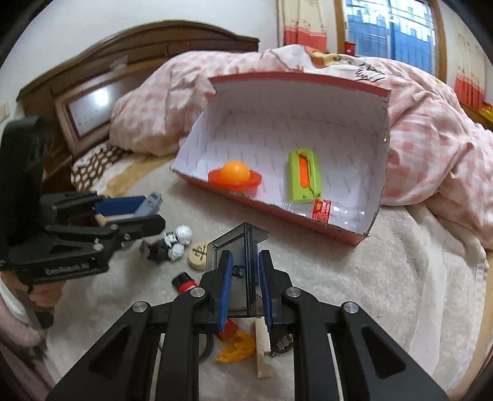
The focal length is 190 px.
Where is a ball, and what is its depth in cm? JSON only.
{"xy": [235, 170], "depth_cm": 22.8}
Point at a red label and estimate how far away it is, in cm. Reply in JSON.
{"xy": [320, 212], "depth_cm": 18.8}
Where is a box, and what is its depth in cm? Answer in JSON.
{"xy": [259, 117], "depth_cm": 30.7}
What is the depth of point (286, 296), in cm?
7.4
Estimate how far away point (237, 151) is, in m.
0.297
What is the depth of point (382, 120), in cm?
18.1
